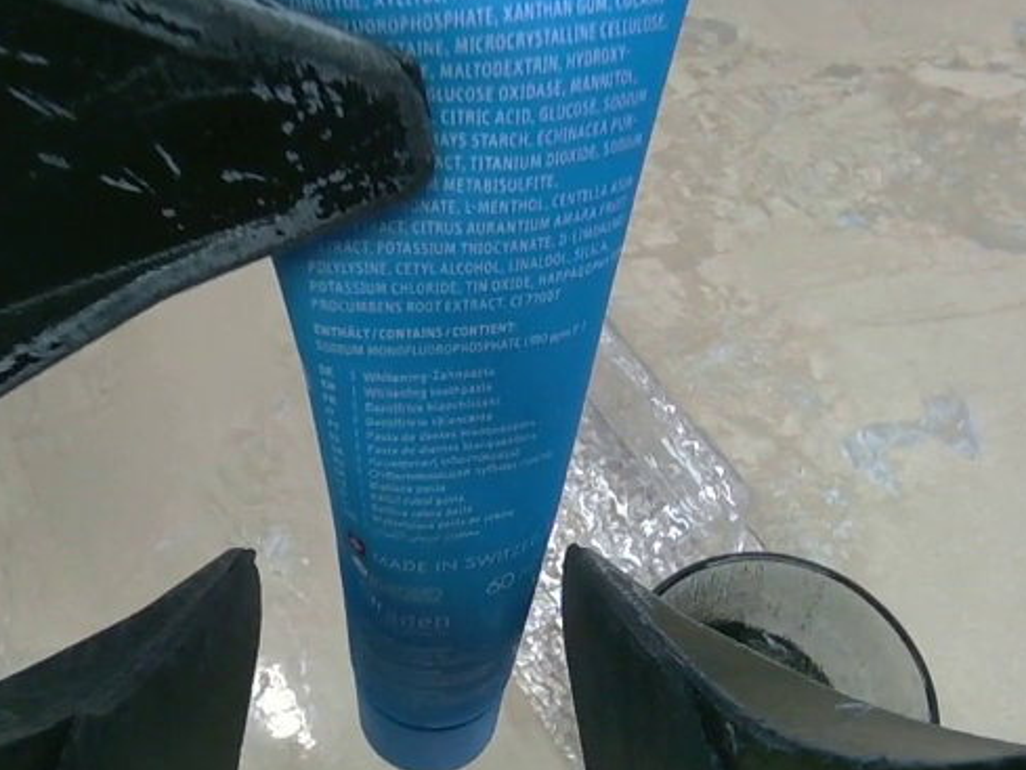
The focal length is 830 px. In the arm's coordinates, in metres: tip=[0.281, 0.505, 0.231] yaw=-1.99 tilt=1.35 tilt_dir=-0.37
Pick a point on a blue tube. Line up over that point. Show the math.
Blue tube: at (447, 317)
Going straight down, the gripper lands at: (407, 565)
Error right in the image ≈ 0.018 m
Error up in the image ≈ 0.001 m
Image right, in the arm's axes = (cos(yaw), sin(yaw)) = (cos(-1.99), sin(-1.99)) = (-0.407, -0.913)
Image up, in the arm's axes = (-sin(yaw), cos(yaw)) = (0.913, -0.407)
Move = error right · image right + error up · image up = 0.018 · (-0.407, -0.913) + 0.001 · (0.913, -0.407) = (-0.006, -0.017) m
New position = tip + move = (0.281, 0.505) + (-0.006, -0.017) = (0.275, 0.488) m
Length of the move = √((-0.006)² + (-0.017)²) = 0.018 m
Lined up to begin with (within 0.02 m)? 0.018 < 0.02, so yes
